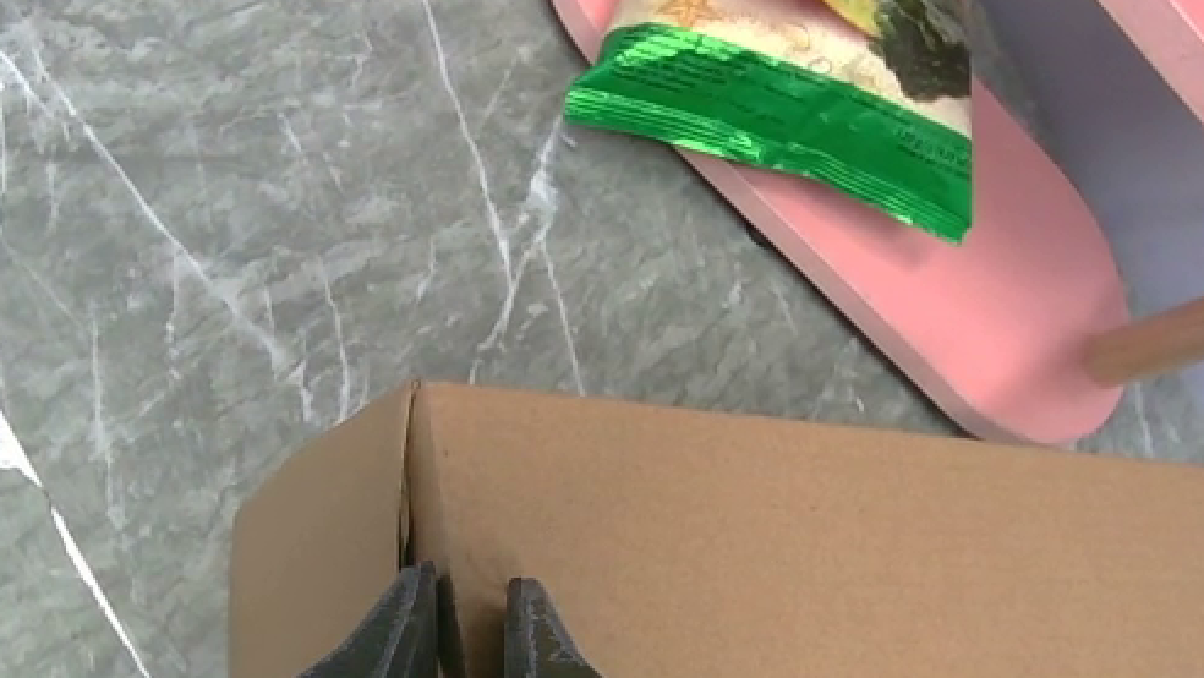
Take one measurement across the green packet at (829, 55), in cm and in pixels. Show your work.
True size ≈ 15.1 cm
Opposite edges: (605, 41), (971, 65)
Size in pixels = √((971 − 605)² + (65 − 41)²) = 367 px
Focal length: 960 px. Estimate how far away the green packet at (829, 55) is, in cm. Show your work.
Depth = focal length × true size / size in pixels = 960 × 15.1 / 367 = 39.5 cm
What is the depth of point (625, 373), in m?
0.41
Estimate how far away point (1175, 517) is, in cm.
24.4
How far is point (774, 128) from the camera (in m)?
0.39
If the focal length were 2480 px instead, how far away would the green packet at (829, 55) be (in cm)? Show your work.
Depth = focal length × true size / size in pixels = 2480 × 15.1 / 367 = 102.0 cm
